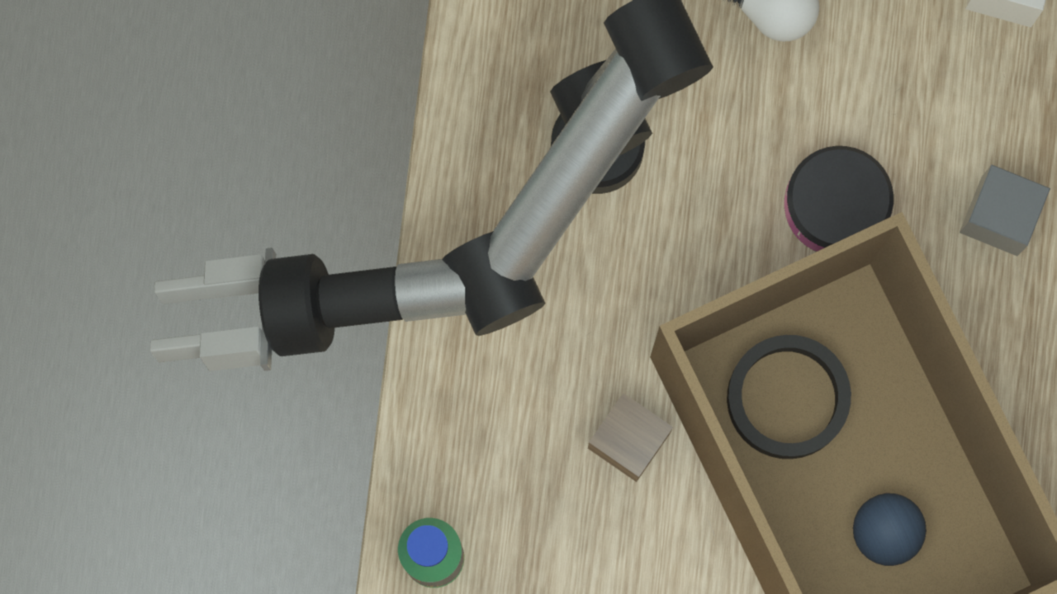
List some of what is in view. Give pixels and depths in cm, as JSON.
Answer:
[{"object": "cube", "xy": [1004, 210], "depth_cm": 214.8}, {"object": "block", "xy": [629, 437], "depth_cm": 212.4}]

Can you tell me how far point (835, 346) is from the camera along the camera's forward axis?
2179 millimetres

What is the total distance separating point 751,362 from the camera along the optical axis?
215.3 centimetres

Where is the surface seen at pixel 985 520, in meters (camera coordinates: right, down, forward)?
(0.361, 0.176, 2.157)

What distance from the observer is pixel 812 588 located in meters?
2.149

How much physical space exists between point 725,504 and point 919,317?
0.210 m

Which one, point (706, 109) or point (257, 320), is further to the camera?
point (257, 320)

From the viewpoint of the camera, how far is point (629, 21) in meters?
1.920

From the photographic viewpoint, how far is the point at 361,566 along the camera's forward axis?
7.072ft

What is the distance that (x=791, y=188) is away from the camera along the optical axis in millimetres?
2168

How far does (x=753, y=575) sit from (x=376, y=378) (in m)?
0.836

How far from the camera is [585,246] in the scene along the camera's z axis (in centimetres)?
219.6

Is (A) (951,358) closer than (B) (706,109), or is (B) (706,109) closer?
(A) (951,358)

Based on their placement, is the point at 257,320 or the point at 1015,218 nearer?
the point at 1015,218

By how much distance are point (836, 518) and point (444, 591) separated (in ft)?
1.033

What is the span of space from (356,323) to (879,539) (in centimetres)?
43.5

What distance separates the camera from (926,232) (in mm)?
2197

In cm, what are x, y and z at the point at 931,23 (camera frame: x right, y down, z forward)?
(32.8, -22.3, 222.4)
